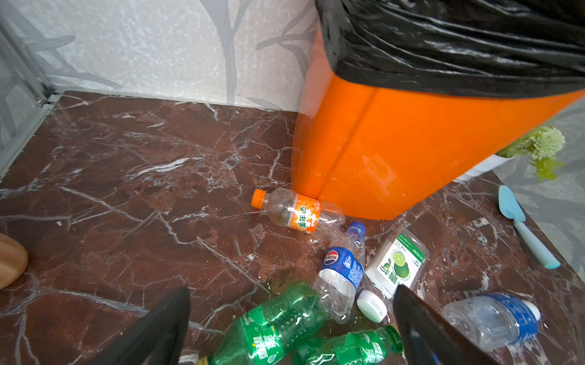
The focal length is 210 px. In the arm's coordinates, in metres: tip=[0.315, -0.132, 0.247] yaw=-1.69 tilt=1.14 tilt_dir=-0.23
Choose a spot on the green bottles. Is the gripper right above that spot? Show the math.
Green bottles: pixel (272, 325)
Going straight down, the gripper lands at: (254, 331)
Offset right in the picture ≈ 0.020 m
Offset up in the picture ≈ 0.005 m
Picture right, in the arm's axes = (cos(yaw), sin(yaw)) = (cos(-1.69), sin(-1.69)) = (-0.119, -0.993)
Picture up, in the arm's axes = (-sin(yaw), cos(yaw)) = (0.993, -0.119)
Move = offset right * picture right + offset up * picture up = 0.020 * (-0.119, -0.993) + 0.005 * (0.993, -0.119) = (0.003, -0.020) m
Target = tip + move = (0.315, -0.132) + (0.003, -0.020) = (0.318, -0.152) m
Length of the move = sqrt(0.003^2 + (-0.020)^2) = 0.02022 m
Lined up (within 0.02 m)? 0.02022 >= 0.02, so no
